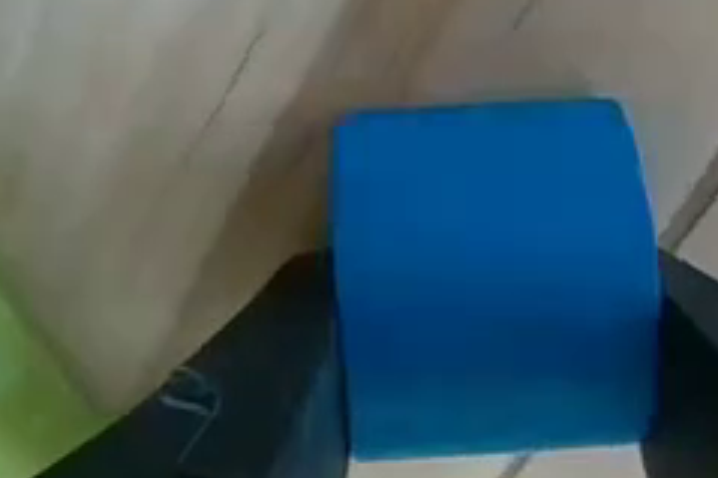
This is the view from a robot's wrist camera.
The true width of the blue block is 3 cm.
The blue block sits 9 cm from the camera.
